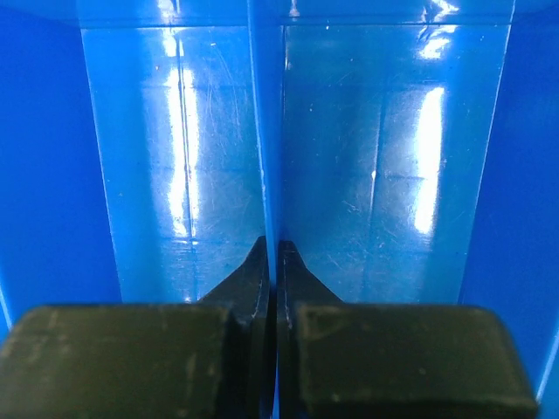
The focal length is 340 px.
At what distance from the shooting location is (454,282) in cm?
16.3

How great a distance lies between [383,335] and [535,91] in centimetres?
13.3

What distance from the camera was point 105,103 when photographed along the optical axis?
0.502 feet

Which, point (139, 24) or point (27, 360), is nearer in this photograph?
point (27, 360)

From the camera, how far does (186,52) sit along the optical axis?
0.142m

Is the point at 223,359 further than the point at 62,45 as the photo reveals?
No

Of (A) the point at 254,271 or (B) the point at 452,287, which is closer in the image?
(A) the point at 254,271

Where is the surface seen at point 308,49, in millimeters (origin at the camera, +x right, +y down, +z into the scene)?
(11, -65, 138)

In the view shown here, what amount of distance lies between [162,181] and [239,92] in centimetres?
5.7

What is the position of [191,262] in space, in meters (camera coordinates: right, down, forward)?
(-0.046, 0.028, 0.178)

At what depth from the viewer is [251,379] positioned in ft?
0.200

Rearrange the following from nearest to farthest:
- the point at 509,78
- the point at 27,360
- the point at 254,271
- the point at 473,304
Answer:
the point at 27,360, the point at 254,271, the point at 509,78, the point at 473,304

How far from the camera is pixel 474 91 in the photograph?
138 millimetres

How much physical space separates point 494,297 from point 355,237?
0.063 m

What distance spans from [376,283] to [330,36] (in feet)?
0.375

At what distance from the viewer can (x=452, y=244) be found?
0.158 meters

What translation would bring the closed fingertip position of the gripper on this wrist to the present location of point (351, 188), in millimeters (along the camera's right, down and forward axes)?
(35, -27, 7)

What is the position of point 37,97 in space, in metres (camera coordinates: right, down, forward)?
(-0.094, -0.043, 0.130)

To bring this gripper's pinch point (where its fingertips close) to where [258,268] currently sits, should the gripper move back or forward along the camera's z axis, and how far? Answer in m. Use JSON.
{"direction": "back", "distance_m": 0.043}

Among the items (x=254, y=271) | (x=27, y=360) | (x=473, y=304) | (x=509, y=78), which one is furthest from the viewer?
(x=473, y=304)

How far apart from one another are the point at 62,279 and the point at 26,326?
0.137m

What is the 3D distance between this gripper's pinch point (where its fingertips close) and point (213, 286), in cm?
5.1

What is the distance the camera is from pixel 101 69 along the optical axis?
0.148m

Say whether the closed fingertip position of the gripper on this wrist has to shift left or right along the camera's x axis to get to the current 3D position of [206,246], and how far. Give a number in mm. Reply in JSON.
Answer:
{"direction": "left", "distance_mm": 35}

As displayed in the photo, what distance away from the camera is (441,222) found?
156mm

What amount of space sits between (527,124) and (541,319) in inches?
2.80

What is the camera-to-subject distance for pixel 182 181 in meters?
0.164
